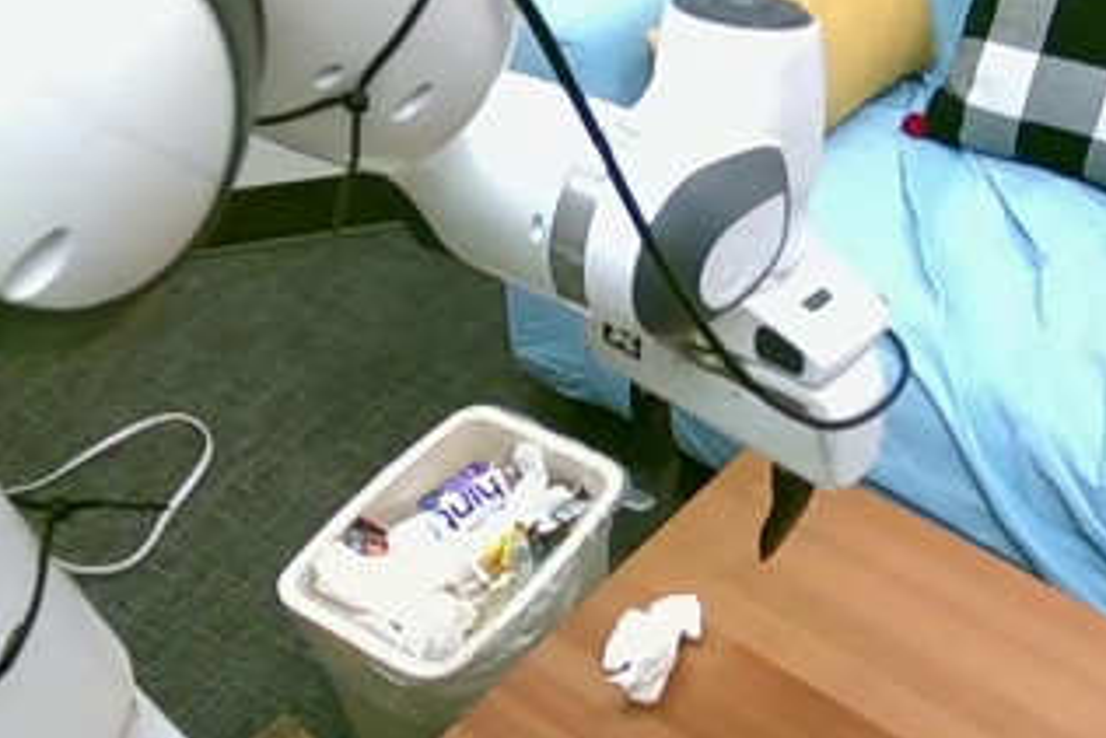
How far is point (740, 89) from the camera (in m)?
0.619
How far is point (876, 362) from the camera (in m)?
0.736
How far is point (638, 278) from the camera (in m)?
0.601
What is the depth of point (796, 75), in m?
0.637
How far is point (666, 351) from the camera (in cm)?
79.9
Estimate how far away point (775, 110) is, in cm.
63.6
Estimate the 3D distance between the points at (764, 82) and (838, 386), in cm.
16.6
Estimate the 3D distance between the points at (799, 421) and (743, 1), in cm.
22.3
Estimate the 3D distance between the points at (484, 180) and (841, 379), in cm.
21.6
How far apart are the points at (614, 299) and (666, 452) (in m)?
0.262
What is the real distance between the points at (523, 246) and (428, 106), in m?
0.213
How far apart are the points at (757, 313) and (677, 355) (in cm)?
9.7
